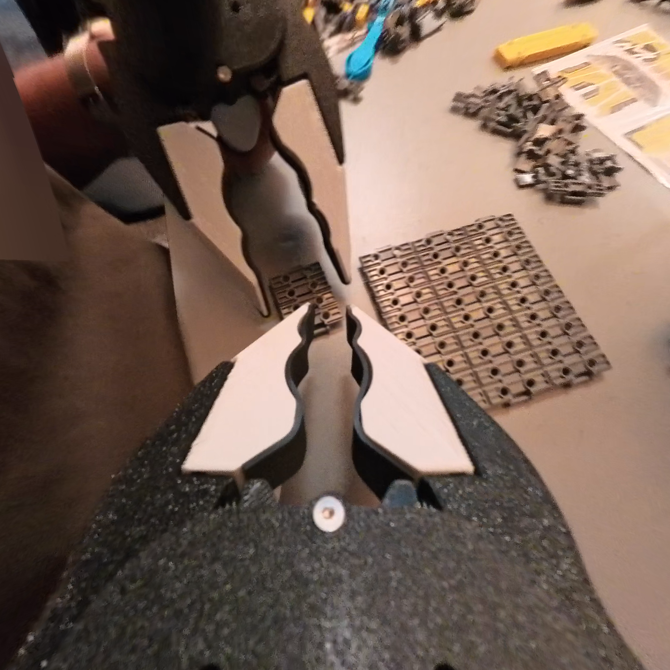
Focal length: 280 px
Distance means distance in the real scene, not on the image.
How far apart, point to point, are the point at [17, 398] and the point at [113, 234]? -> 12.8 centimetres
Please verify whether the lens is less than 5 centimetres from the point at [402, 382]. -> no
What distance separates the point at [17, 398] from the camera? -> 13.2 centimetres
